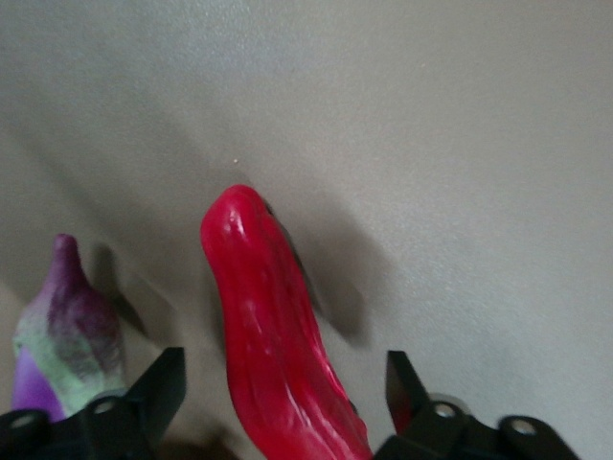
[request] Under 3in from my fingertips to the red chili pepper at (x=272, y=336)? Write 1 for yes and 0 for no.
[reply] 1
